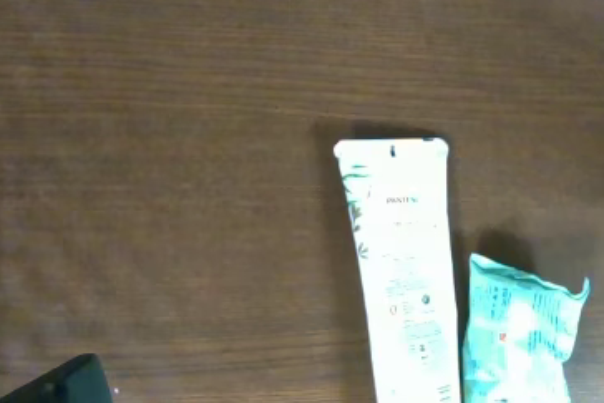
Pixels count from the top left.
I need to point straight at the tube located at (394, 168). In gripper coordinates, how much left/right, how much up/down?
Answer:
right: 0.7cm, down: 6.5cm
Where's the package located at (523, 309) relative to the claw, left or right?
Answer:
right
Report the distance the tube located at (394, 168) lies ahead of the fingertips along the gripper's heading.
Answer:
roughly 24.2cm
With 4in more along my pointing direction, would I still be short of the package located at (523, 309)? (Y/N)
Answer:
Y
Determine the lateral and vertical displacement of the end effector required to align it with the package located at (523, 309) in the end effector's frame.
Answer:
right: 8.6cm, down: 13.8cm
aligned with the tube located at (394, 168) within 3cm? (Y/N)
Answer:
N
